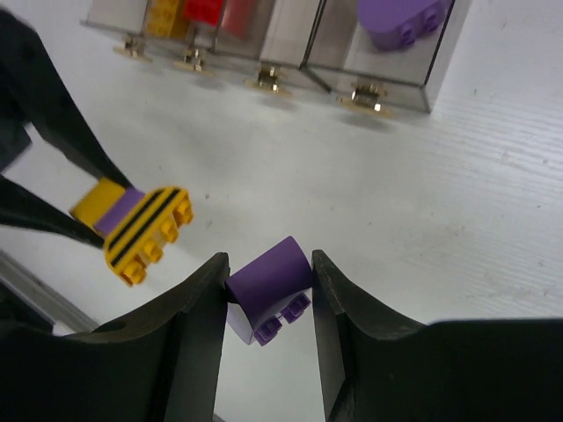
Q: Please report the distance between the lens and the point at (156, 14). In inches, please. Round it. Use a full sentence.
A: The distance between the lens and the point at (156, 14) is 13 inches.
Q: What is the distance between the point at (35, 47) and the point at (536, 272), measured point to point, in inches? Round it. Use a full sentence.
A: A string stretched from the point at (35, 47) to the point at (536, 272) would measure 12 inches.
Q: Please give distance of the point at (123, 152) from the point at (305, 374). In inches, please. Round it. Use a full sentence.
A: The point at (123, 152) and the point at (305, 374) are 12 inches apart.
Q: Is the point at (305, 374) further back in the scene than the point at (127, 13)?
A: no
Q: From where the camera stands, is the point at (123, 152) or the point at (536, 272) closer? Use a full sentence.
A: Weighing the point at (123, 152) against the point at (536, 272) for camera distance, the nearer is the point at (536, 272).
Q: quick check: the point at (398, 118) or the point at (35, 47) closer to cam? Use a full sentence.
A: Of the point at (398, 118) and the point at (35, 47), nearest the camera position is the point at (35, 47).
